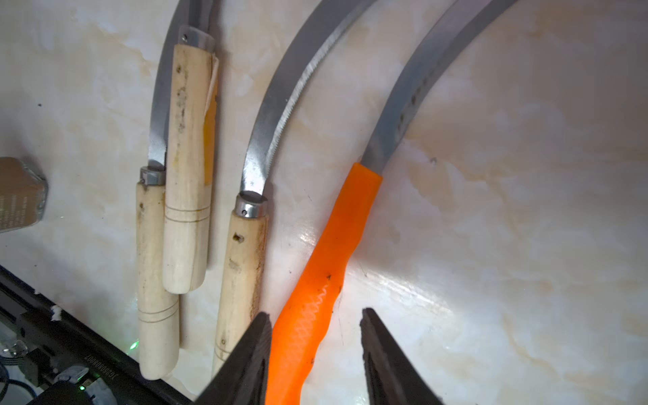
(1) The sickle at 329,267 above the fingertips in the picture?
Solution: yes
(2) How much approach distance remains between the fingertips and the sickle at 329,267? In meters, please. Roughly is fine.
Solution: 0.03 meters
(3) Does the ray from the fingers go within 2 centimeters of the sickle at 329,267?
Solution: yes
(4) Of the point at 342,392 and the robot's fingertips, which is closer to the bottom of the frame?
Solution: the point at 342,392
